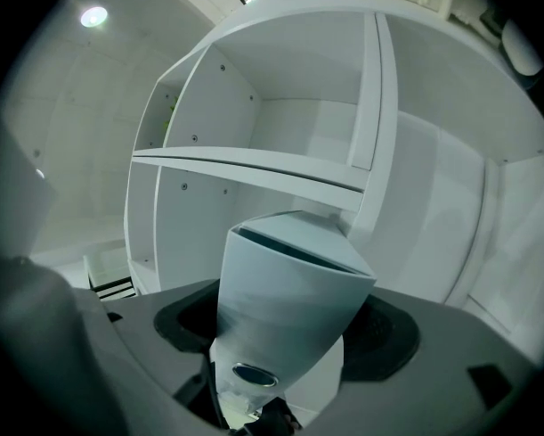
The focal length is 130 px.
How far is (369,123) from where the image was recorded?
7.5 cm

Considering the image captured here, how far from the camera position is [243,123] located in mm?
333

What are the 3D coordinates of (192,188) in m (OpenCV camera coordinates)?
(-0.180, -0.066, 0.279)

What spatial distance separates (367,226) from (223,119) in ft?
1.189

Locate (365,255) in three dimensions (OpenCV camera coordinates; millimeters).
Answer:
(226, 92, 280)

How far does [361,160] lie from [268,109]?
0.404 meters

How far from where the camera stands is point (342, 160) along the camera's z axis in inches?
11.16

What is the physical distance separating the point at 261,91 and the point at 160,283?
1.924 feet

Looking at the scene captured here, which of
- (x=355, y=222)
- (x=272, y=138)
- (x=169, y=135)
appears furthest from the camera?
(x=272, y=138)

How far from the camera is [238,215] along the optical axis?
0.421 metres

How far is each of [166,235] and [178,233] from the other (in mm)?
28

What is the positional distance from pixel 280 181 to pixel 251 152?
0.043 metres

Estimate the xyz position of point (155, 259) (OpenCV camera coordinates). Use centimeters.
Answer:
(-26.2, 9.2, 24.3)

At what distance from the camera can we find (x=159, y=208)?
0.738 feet

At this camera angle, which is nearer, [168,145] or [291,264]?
[291,264]

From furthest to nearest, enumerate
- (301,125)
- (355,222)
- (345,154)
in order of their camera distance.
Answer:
(301,125)
(345,154)
(355,222)

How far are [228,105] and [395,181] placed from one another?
17.33 inches

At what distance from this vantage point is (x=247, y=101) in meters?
0.306

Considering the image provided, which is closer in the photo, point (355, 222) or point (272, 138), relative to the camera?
point (355, 222)

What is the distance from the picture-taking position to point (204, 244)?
35.9 centimetres

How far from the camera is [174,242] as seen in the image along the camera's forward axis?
0.275 metres

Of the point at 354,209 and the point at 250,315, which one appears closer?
the point at 250,315

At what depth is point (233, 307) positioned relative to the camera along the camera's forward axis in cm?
6.0
